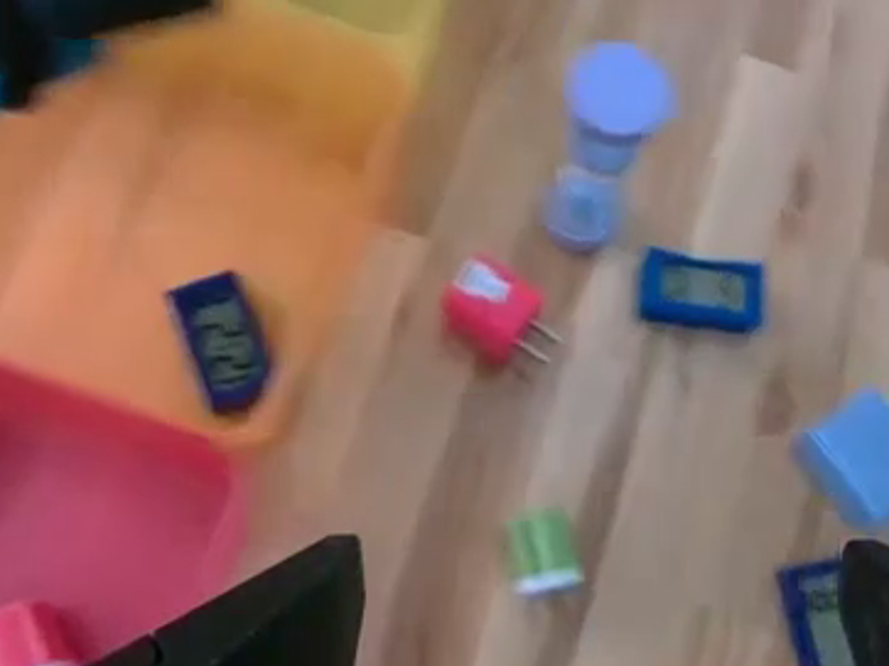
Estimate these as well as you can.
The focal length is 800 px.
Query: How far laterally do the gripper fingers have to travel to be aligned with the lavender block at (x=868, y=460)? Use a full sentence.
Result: To line the gripper up with the lavender block at (x=868, y=460), it needs to move 0.150 meters to the right.
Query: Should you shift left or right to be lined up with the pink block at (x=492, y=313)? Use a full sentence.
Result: To bring the tool in line with the pink block at (x=492, y=313), nudge it left.
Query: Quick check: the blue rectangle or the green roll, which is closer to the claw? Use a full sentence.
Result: Between the green roll and the blue rectangle, the end-of-arm tool is nearest to the green roll.
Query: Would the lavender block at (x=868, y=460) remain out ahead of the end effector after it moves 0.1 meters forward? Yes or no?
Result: yes
